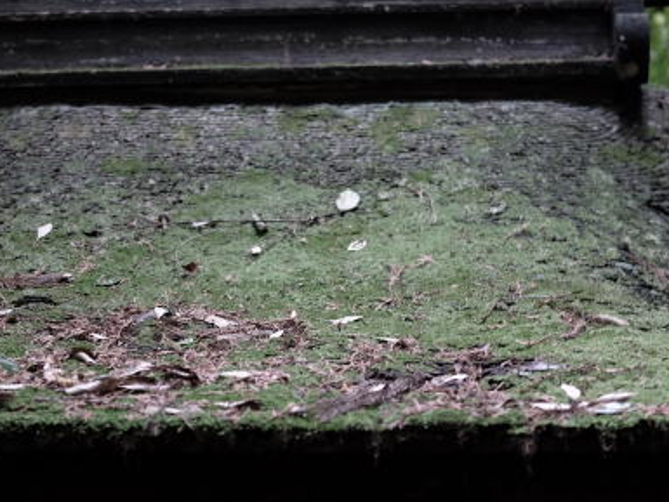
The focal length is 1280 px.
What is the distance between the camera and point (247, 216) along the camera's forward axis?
3929 millimetres

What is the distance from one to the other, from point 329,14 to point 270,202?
1.22m

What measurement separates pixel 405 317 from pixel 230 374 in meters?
0.56

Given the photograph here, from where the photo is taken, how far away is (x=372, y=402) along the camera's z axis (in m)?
2.58

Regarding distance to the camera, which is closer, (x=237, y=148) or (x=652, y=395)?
(x=652, y=395)

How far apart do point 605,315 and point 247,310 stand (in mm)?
888

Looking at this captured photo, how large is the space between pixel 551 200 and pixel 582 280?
2.07ft

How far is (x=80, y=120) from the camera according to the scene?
182 inches

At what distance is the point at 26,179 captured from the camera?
420 centimetres

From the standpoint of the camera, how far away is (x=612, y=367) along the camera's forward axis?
2.70 meters

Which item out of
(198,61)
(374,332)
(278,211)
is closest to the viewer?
(374,332)

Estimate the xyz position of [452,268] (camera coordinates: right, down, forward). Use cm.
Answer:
(32, 5, 345)

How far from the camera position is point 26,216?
3953 millimetres

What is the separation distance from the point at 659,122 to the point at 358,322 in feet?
6.23

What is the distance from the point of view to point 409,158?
4.26 m

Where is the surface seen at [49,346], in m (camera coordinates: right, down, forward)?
(-0.67, 0.22, 3.00)

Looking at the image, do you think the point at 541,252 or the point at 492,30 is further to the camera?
the point at 492,30

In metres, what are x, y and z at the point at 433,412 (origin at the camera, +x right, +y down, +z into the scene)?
(0.19, 0.31, 2.48)

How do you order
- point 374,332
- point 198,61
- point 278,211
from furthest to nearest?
point 198,61, point 278,211, point 374,332

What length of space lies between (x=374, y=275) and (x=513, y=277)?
37 cm

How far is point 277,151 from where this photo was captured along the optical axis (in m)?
4.37

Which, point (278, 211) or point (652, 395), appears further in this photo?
point (278, 211)

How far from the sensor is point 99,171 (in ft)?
13.9
